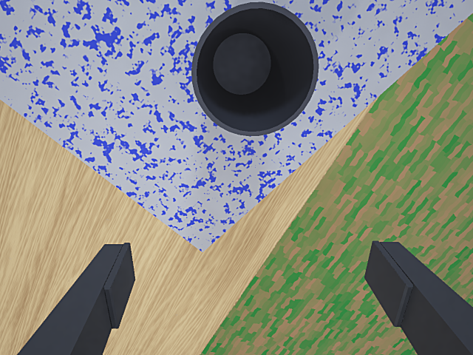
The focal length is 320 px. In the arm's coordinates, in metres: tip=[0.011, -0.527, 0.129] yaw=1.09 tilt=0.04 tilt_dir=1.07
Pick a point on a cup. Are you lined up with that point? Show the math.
Cup: pixel (255, 69)
Spot straight below the gripper: (222, 123)
Offset right in the picture ≈ 0.027 m
Offset up in the picture ≈ 0.044 m
Picture right, in the arm's axes = (cos(yaw), sin(yaw)) = (cos(1.09), sin(1.09)) = (0.462, 0.887)
Picture up, in the arm's axes = (-sin(yaw), cos(yaw)) = (-0.887, 0.462)
Move = offset right * picture right + offset up * picture up = 0.027 * (0.462, 0.887) + 0.044 * (-0.887, 0.462) = (-0.027, 0.044) m
Goal = tip + move = (0.011, -0.527) + (-0.027, 0.044) = (-0.016, -0.483) m
Length of the move = sqrt((-0.027)^2 + 0.044^2) = 0.052 m
Lined up (within 0.02 m)? 0.052 >= 0.02, so no
